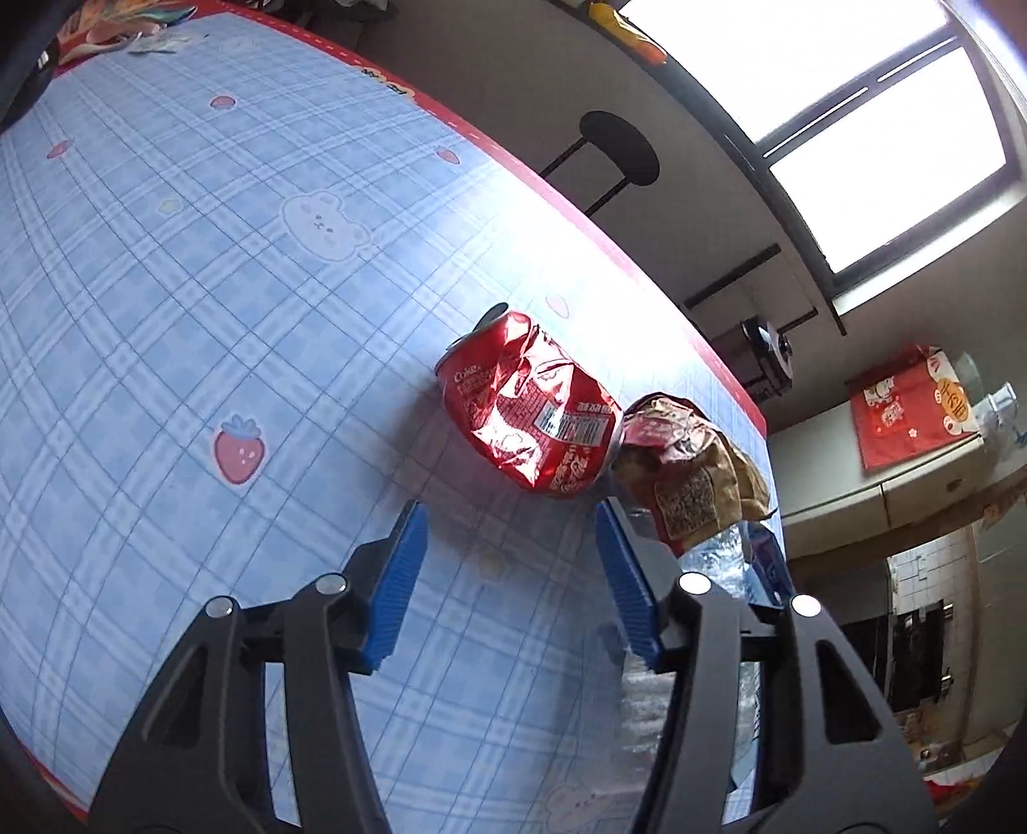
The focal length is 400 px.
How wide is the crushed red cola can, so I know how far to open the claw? 9.6cm
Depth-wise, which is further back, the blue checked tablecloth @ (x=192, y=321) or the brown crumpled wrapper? the brown crumpled wrapper
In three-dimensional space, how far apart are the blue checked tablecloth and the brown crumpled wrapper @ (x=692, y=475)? 28.6cm
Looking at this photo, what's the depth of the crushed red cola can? 20.3cm
